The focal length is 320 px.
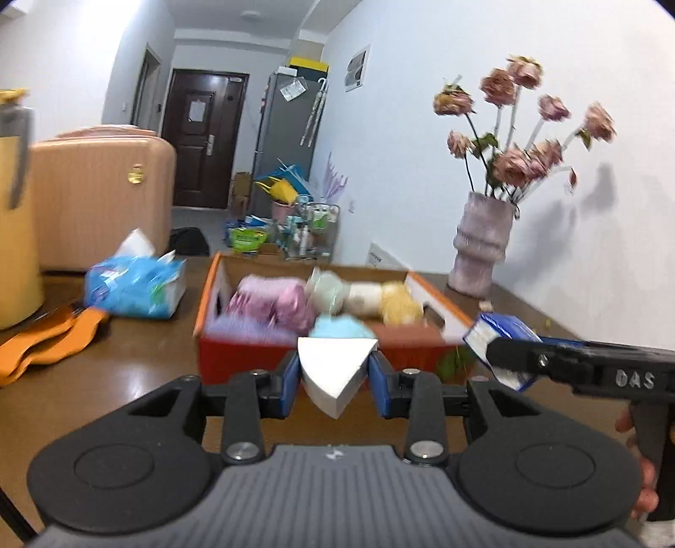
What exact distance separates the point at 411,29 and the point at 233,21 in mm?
3036

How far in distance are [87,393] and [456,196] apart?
1.198 m

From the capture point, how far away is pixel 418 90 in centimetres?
129.6

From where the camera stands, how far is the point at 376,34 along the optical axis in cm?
171.1

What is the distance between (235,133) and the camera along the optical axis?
4.134m

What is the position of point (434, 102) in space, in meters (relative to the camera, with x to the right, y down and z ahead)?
(0.164, -0.299, 0.447)

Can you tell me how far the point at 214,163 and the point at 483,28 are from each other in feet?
13.830

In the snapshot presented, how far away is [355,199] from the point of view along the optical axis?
1973 millimetres

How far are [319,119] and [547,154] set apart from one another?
2727 mm

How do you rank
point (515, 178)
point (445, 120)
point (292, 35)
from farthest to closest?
1. point (292, 35)
2. point (445, 120)
3. point (515, 178)

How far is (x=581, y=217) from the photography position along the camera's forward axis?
1.980 feet

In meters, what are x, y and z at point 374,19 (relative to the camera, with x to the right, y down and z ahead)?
(0.284, -1.947, 1.729)

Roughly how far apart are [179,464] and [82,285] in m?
0.527

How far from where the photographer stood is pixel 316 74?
8.759 ft

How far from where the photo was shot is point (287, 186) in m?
2.634

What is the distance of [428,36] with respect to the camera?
45.98 inches

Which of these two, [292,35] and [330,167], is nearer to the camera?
[330,167]

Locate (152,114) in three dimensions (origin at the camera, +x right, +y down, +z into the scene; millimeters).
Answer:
(-2418, -2205, 3207)

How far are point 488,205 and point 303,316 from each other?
0.496m

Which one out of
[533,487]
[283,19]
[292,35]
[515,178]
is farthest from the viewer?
[292,35]

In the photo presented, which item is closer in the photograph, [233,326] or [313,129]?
[233,326]

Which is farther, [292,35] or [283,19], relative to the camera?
[292,35]

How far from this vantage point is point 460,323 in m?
0.404
